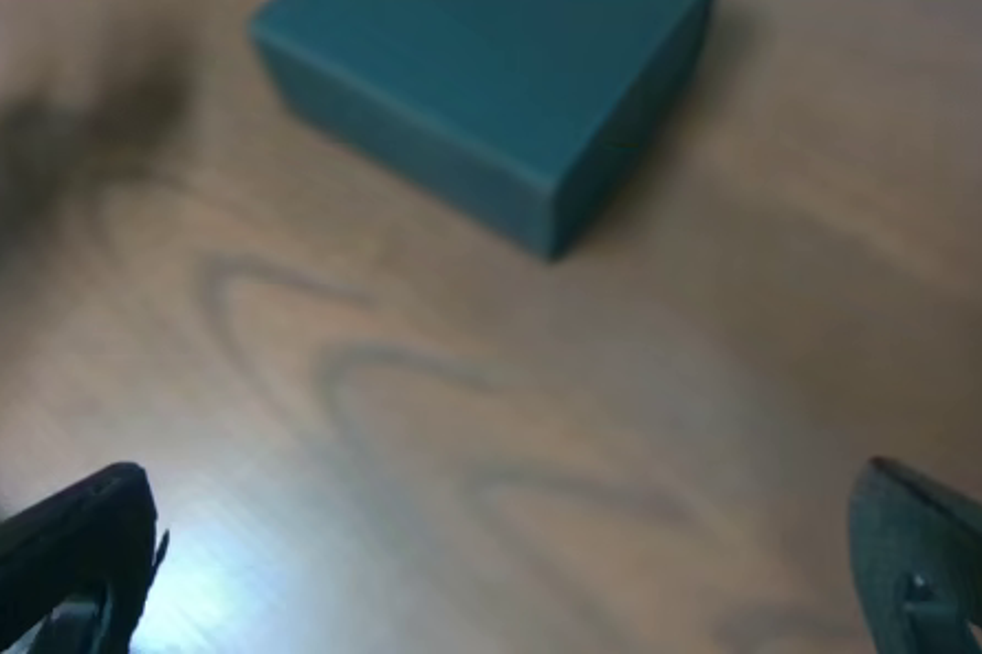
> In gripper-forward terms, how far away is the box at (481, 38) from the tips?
Approx. 0.314 meters
